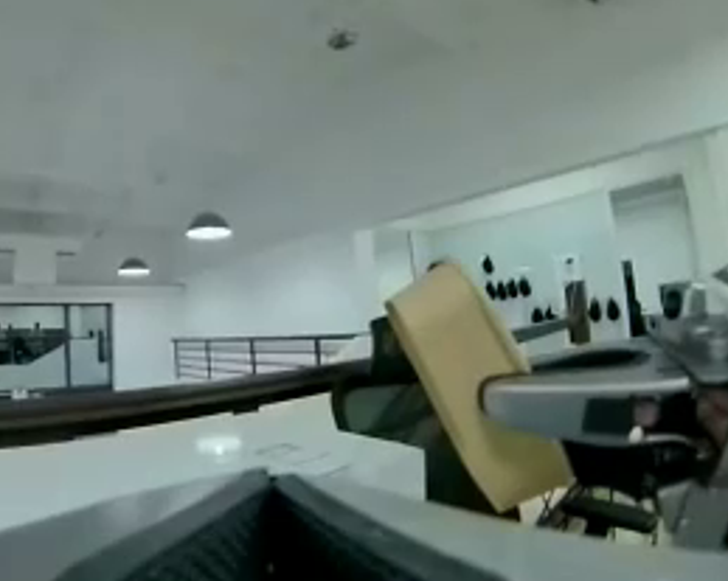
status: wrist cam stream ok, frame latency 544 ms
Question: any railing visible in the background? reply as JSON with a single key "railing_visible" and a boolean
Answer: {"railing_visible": true}

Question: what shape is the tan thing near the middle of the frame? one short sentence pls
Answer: It's a long, flat rectangular block shape, tilted at an angle.

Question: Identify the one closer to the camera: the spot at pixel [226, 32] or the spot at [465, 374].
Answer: the spot at [465, 374]

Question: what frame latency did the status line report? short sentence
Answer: The reported frame latency is 544 ms.

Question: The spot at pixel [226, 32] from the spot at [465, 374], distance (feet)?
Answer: 12.2 feet

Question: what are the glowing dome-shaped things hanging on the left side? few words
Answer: pendant ceiling lights

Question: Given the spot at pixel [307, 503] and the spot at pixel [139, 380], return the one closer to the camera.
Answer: the spot at pixel [307, 503]

